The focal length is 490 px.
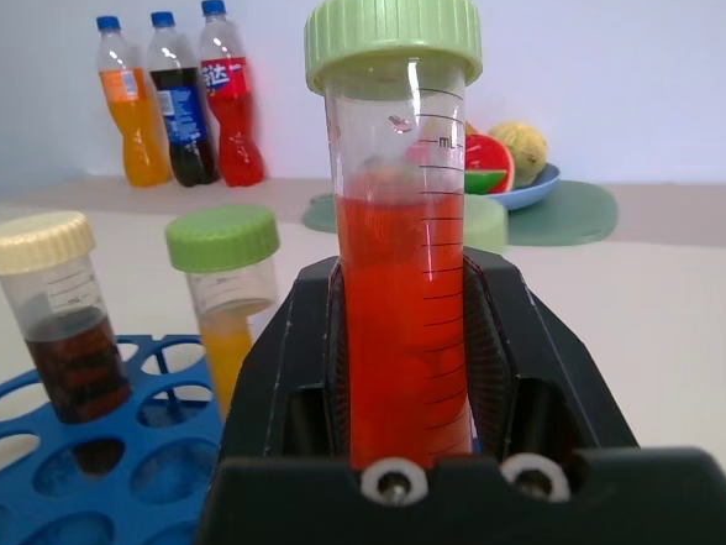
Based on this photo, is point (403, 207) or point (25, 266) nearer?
point (403, 207)

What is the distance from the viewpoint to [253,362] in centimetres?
7.1

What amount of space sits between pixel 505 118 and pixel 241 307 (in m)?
0.528

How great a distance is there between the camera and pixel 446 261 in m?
0.090

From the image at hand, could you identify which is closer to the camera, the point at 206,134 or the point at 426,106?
the point at 426,106

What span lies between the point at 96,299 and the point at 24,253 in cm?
2.8

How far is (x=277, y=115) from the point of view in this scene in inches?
28.03

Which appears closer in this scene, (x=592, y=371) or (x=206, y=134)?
(x=592, y=371)

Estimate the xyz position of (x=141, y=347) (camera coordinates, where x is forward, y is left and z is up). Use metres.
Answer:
(0.226, 0.103, -0.035)

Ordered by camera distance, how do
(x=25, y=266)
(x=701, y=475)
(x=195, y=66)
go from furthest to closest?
(x=195, y=66) → (x=25, y=266) → (x=701, y=475)

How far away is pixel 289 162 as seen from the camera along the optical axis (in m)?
0.740

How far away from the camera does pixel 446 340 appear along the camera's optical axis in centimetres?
9.3

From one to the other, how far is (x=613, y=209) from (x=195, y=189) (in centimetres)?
57.2

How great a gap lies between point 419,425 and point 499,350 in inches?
1.28

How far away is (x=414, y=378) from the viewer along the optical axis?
93 millimetres

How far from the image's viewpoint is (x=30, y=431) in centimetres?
18.0

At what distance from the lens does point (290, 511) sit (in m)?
0.054

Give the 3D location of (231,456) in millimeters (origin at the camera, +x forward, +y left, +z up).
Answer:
(67, 18, -25)

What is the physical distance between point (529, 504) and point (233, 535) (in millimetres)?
32

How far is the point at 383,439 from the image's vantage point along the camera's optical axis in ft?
0.320

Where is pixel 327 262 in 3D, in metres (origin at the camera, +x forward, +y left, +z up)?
(0.102, 0.007, 0.002)

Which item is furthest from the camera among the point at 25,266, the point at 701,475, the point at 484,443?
the point at 25,266

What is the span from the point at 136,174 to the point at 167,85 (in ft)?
0.544
